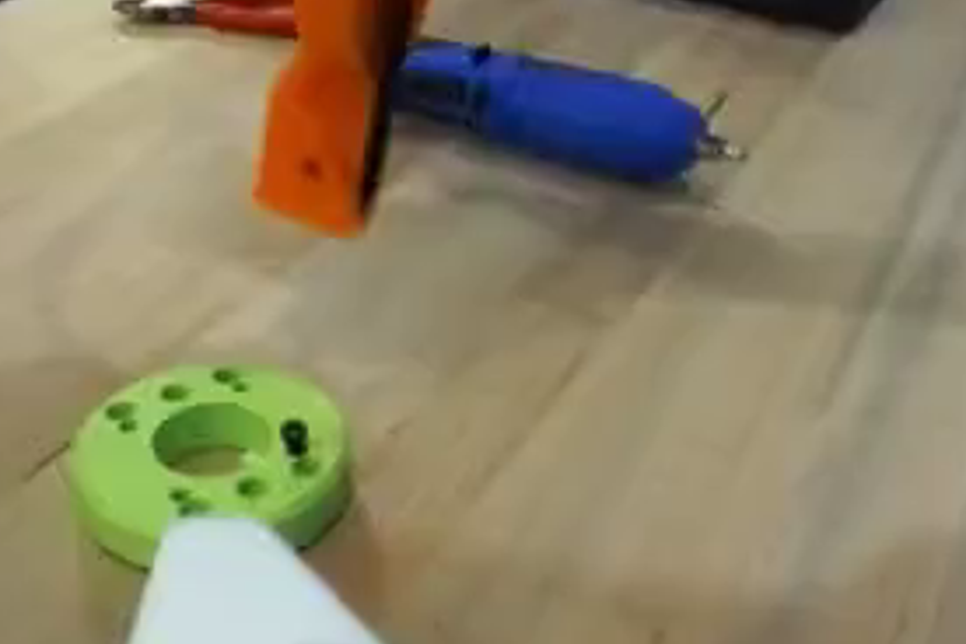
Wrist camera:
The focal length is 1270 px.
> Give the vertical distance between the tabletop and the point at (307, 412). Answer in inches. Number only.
0.8
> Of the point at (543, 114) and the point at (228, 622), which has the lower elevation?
point at (543, 114)
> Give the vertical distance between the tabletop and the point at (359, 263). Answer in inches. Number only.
0.0
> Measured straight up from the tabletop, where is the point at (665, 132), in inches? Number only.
1.4
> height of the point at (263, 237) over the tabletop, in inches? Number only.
0.0
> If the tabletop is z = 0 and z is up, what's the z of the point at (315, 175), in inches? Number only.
3.0
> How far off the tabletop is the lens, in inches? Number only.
11.1
